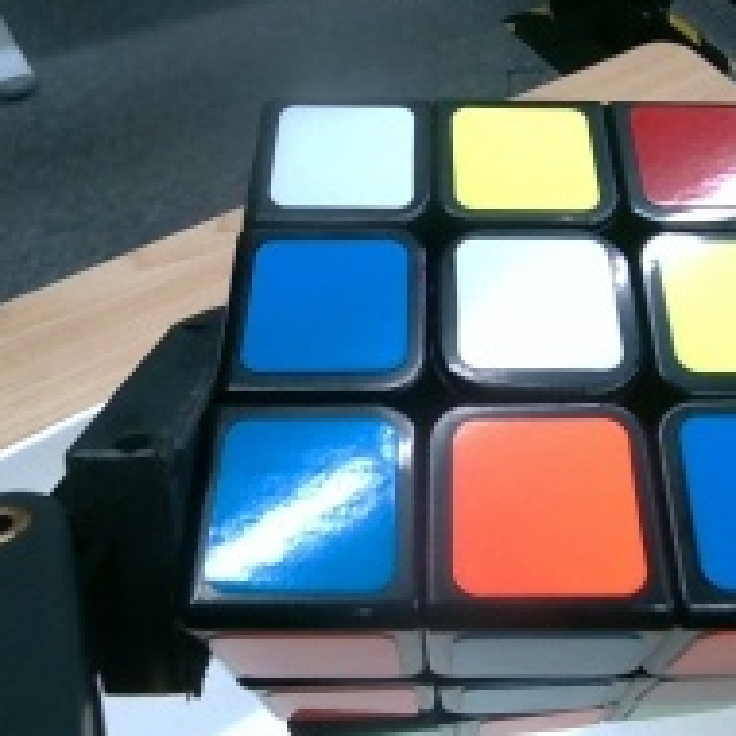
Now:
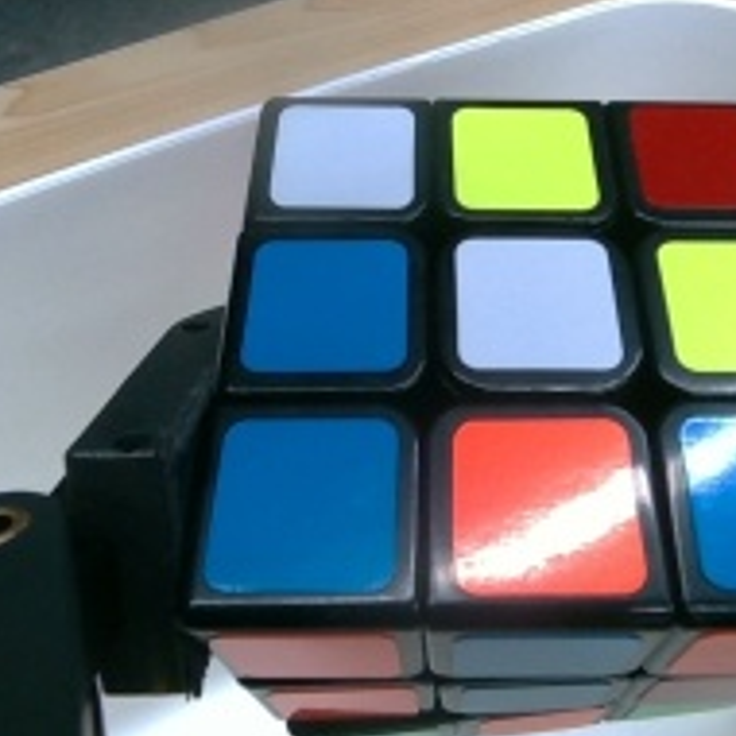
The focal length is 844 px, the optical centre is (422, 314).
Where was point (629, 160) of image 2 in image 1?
moved
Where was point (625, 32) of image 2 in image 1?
hidden
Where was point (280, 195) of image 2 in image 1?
moved
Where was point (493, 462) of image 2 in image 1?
moved
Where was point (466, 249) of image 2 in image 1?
moved
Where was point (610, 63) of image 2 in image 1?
hidden
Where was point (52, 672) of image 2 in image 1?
on the gripper
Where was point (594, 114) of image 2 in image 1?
on the gripper
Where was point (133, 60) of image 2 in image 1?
[86, 282]
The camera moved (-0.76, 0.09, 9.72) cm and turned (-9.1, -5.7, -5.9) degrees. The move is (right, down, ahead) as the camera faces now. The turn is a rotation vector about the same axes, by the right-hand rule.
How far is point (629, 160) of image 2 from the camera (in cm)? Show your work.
Match in image 1: it moved, so can't triangulate
Depth ≈ 9.5 cm
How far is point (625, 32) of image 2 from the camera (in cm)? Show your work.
Match in image 1: hidden, so can't triangulate
Depth ≈ 14.5 cm
